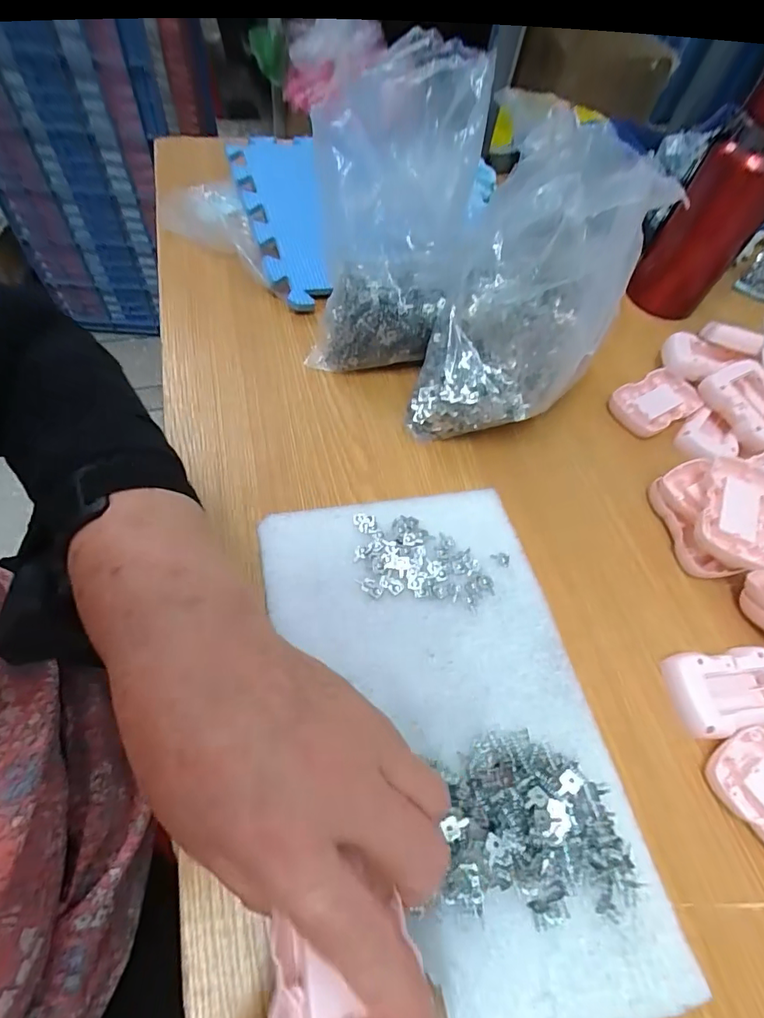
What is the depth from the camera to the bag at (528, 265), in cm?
34.7
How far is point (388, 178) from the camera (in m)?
0.310
